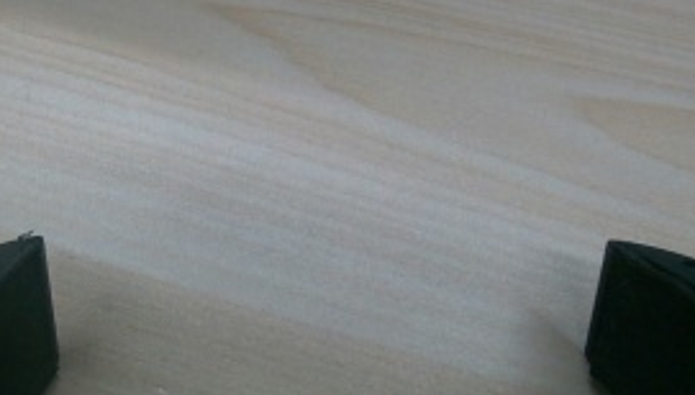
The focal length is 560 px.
(1) which of the surface at (16, 268) and the surface at (193, 242) does the camera see from farther away
A) the surface at (193, 242) B) the surface at (16, 268)
Solution: A
(2) Is the surface at (191, 337) or the surface at (450, 185) the nearer one?
A) the surface at (450, 185) B) the surface at (191, 337)
Solution: B
(3) Farther one, the surface at (14, 24) or the surface at (65, 316)?
A) the surface at (14, 24) B) the surface at (65, 316)
Solution: A
(4) Find the depth of the surface at (42, 139).
A) 23.8 centimetres B) 11.2 centimetres C) 5.3 centimetres D) 50.6 centimetres
Solution: B
(5) Estimate how far the surface at (65, 316) lies from the surface at (450, 185) in the physical scene.
A) 8.0 centimetres B) 12.7 centimetres
Solution: A
(6) Give the 3D distance separating the surface at (42, 139) and the surface at (191, 337).
A) 2.5 centimetres B) 5.5 centimetres C) 12.1 centimetres
Solution: B
